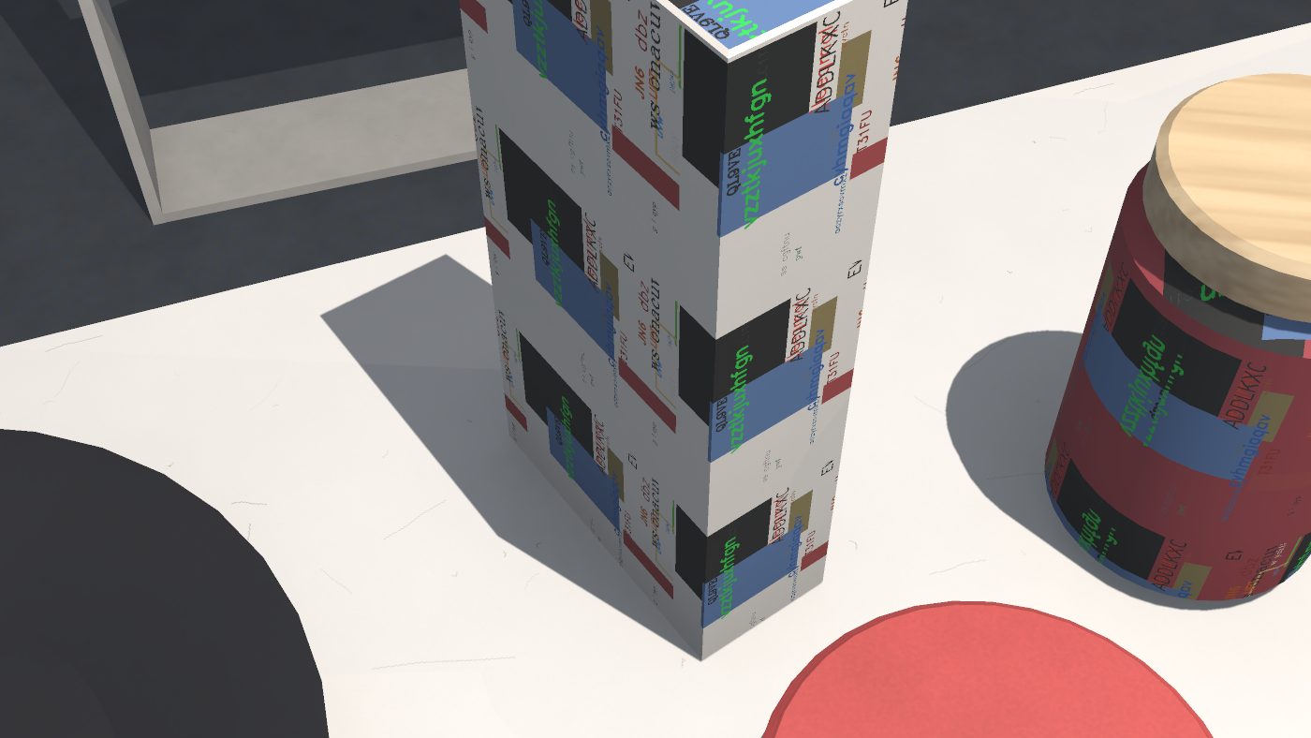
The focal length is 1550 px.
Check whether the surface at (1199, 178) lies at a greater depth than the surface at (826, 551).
nope
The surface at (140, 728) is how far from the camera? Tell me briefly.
The surface at (140, 728) is at a depth of 34.3 cm.
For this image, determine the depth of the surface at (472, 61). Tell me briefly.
The depth of the surface at (472, 61) is 31.0 cm.
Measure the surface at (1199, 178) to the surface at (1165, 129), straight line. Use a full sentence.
A straight line from the surface at (1199, 178) to the surface at (1165, 129) would be 1.6 cm long.
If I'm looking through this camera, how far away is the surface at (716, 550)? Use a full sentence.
Relative to the camera, the surface at (716, 550) sits at a depth of 32.9 cm.
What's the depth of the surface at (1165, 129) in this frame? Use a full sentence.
The image puts the surface at (1165, 129) at a depth of 31.6 cm.
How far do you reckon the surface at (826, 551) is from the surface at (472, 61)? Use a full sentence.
The Euclidean distance from the surface at (826, 551) to the surface at (472, 61) measures 14.0 cm.
